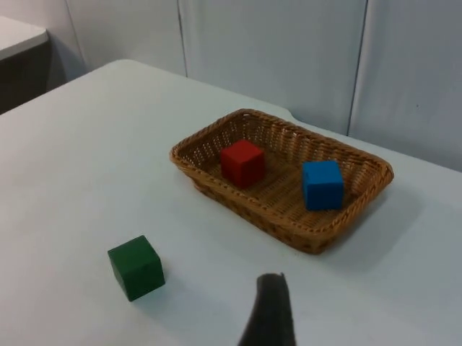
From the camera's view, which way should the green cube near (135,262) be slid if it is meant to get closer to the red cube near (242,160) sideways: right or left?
Right.
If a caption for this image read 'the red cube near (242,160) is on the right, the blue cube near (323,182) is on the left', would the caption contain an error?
Yes.
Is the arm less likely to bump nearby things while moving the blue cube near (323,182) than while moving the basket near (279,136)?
Yes.
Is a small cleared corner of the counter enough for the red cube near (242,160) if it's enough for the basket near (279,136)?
Yes.
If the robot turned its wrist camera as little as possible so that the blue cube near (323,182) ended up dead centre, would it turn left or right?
Right.
